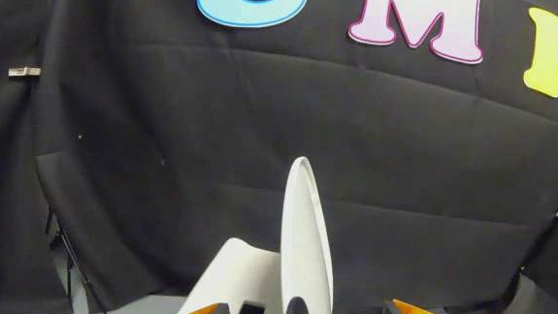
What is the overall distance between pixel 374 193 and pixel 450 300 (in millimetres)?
706

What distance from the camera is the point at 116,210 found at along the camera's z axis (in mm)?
1041

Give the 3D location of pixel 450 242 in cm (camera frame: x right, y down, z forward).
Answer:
(56.2, 32.5, 88.4)

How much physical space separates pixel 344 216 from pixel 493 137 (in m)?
0.527

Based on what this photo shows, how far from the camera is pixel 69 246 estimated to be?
102.3cm

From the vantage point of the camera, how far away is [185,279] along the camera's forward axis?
113.6 centimetres

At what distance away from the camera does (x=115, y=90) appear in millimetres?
883

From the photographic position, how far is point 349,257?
95.2cm

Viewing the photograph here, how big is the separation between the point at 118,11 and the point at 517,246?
65.40 inches

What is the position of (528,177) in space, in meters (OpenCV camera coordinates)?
(0.791, 0.068, 0.762)

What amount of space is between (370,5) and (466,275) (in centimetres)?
110.1

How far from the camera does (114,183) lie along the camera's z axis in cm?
99.3

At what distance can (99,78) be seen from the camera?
86.2 cm

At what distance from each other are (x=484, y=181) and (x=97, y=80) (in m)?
1.273

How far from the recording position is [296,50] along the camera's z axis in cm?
76.7

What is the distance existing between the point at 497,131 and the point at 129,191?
119.7 cm

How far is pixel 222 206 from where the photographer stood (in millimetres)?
955

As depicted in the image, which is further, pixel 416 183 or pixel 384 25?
pixel 416 183

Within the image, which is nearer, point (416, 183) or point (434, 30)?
point (434, 30)

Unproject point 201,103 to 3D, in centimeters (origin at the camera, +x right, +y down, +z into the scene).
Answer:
(-22.0, -17.3, 85.1)
